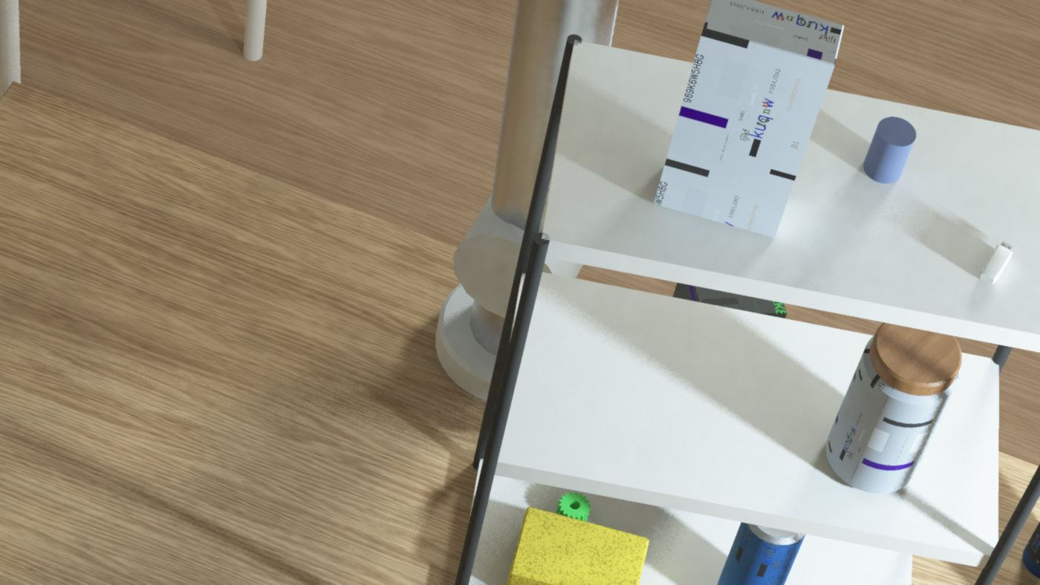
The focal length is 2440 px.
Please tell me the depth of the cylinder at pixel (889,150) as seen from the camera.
The camera sees the cylinder at pixel (889,150) at a depth of 168cm.
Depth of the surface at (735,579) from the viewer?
The z-distance from the camera to the surface at (735,579) is 205cm.
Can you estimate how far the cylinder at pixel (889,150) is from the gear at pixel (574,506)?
The 3D distance between the gear at pixel (574,506) and the cylinder at pixel (889,150) comes to 57cm.
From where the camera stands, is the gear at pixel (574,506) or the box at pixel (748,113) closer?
Comparing how far the gear at pixel (574,506) and the box at pixel (748,113) are from the camera, the nearer is the box.
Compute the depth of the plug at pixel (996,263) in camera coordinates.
From where the picture was taken, the plug at pixel (996,263) is about 167cm away.
